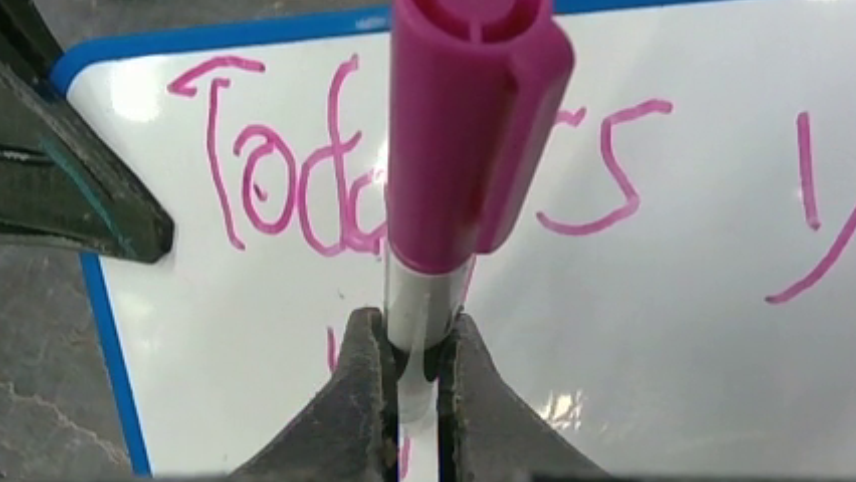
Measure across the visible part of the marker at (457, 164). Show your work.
Actual size ≈ 1.4 cm
Edge pixels: (389, 163), (536, 167)
Size in the image = sqrt((536 - 389)^2 + (167 - 163)^2) = 147 px
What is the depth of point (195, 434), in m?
0.225
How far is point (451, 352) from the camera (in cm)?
12.8
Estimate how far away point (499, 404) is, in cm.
9.9
